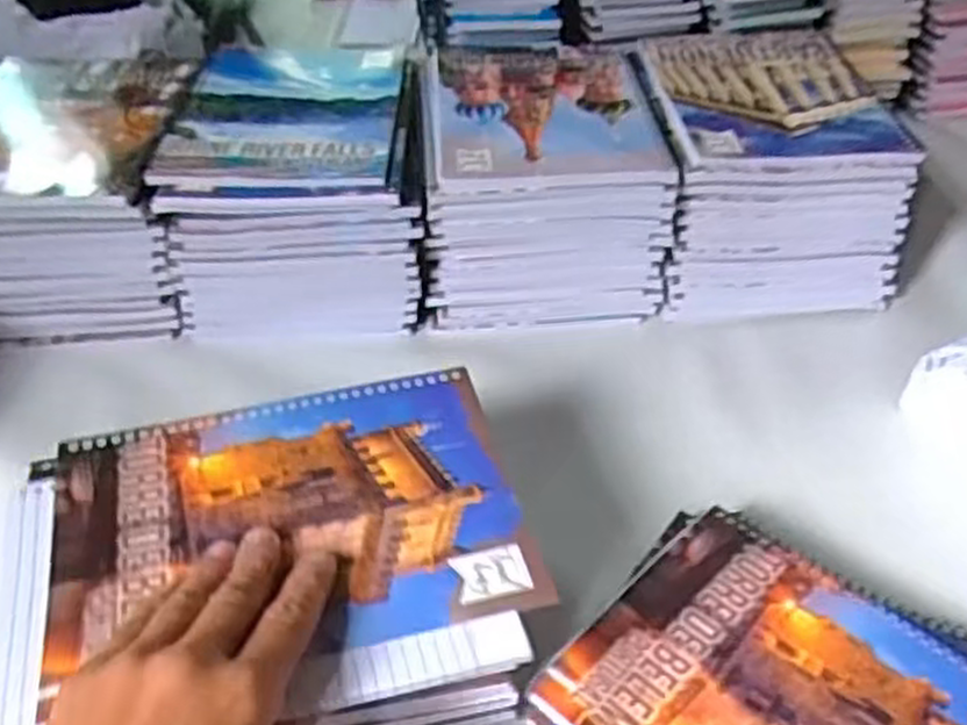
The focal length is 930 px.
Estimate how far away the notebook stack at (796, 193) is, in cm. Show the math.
Opposite edges: (636, 46), (882, 308)
Actual size: about 26.3 cm
Size in the image = sqrt((882 - 636)^2 + (308 - 46)^2) = 359 px
Depth = focal length * actual size / size in the image = 930 * 26.3 / 359 = 68.1 cm
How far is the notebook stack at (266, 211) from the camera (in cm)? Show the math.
Opposite edges: (282, 49), (282, 336)
Actual size: about 20.4 cm
Size in the image = 336 - 49 = 287 px
Depth = focal length * actual size / size in the image = 930 * 20.4 / 287 = 66.1 cm
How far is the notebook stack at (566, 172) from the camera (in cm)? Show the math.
Opposite edges: (552, 47), (552, 325)
Actual size: about 20.0 cm
Size in the image = 325 - 47 = 278 px
Depth = focal length * actual size / size in the image = 930 * 20.0 / 278 = 66.9 cm
